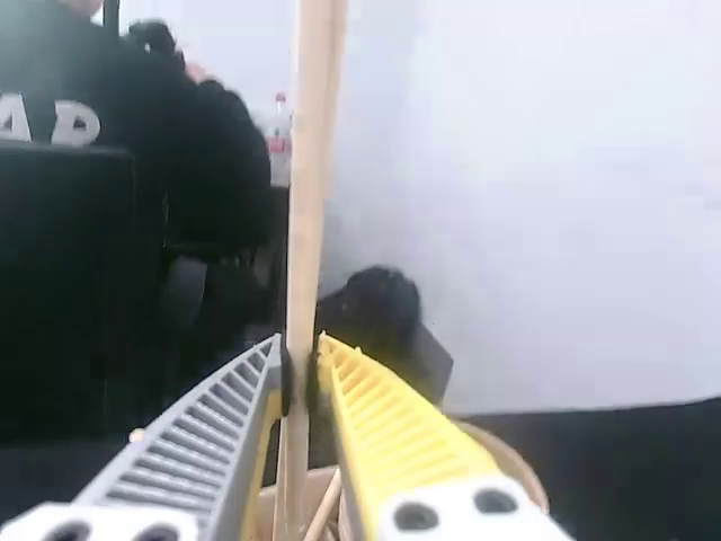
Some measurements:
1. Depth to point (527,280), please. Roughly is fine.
About 858 mm.
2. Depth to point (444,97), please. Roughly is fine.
About 1002 mm.
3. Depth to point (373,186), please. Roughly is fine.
About 1229 mm.
